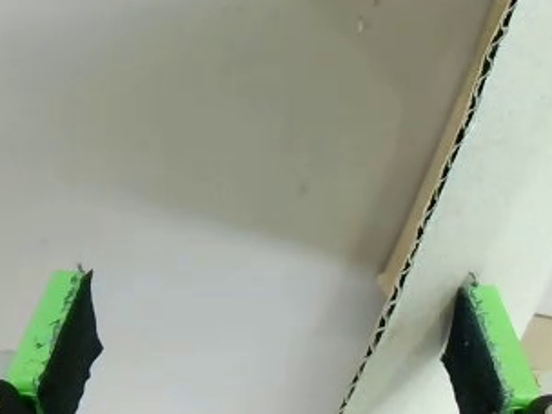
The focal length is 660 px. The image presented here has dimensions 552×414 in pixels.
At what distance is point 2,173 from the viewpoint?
10.39 inches

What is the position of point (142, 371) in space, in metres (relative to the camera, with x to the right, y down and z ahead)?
(-0.064, 0.082, 0.314)

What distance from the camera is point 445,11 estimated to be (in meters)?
0.291

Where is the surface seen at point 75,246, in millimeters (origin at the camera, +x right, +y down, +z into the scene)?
(-89, 18, 284)

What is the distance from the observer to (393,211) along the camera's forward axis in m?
0.318

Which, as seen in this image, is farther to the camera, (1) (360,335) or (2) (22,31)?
(1) (360,335)

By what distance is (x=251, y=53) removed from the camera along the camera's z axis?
27.4cm

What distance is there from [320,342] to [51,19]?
0.667 ft

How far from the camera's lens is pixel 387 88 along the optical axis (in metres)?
0.296

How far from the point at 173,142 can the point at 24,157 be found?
0.212ft

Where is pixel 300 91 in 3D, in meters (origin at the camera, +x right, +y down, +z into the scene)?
(0.011, -0.050, 0.286)

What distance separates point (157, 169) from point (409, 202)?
0.124 metres

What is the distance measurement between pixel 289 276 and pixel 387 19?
0.129 metres

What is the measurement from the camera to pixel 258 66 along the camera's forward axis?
277 millimetres

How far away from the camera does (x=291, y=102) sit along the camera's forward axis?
287mm

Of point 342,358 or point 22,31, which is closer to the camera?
point 22,31

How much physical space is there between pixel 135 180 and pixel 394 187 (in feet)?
0.404

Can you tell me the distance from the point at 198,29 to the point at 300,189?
0.087 meters

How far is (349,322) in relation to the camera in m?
0.335

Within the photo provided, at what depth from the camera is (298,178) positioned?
0.300 meters
